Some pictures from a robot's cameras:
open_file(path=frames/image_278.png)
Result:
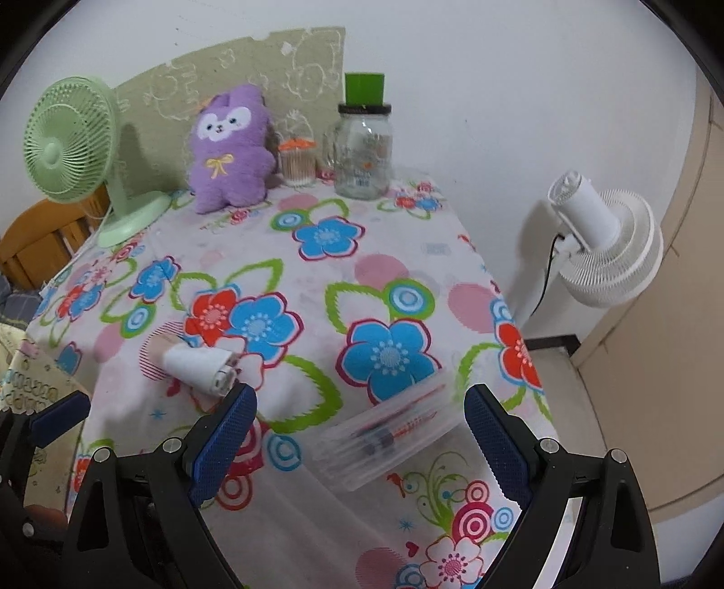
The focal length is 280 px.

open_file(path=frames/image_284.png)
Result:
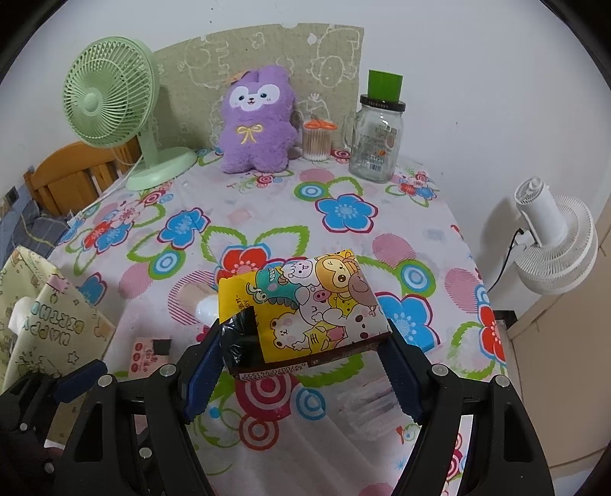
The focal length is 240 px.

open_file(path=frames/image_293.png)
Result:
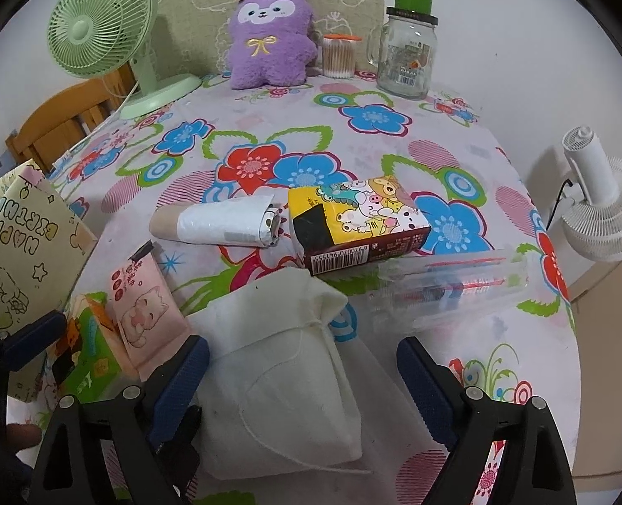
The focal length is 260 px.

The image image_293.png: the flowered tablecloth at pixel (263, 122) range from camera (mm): 252
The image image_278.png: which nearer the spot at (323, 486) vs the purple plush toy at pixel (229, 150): spot at (323, 486)
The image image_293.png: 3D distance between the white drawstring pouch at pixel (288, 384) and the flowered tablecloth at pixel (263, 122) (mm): 257
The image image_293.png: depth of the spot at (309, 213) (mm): 136
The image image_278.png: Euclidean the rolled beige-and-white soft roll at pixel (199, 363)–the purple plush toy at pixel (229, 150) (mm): 314
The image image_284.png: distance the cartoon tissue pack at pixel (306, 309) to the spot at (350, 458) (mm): 125
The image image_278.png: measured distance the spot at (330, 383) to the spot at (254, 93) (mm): 453
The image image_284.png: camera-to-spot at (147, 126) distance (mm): 326
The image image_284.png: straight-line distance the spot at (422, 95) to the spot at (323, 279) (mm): 482
